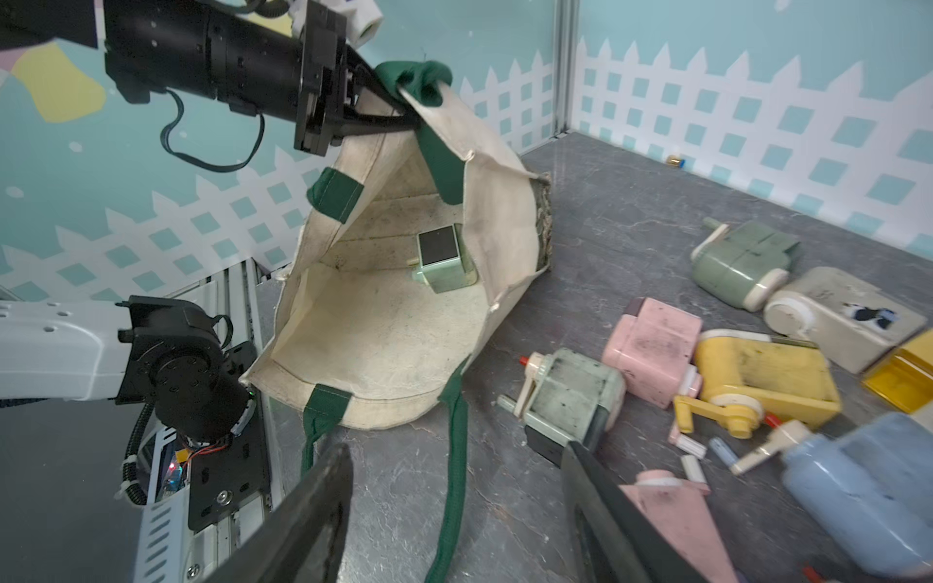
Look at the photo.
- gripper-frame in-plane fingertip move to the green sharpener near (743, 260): right by 30.1 cm; down by 4.5 cm
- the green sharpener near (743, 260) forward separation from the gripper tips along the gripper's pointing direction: 26.4 cm
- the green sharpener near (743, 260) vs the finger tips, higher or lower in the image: higher
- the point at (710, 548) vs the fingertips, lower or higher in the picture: lower
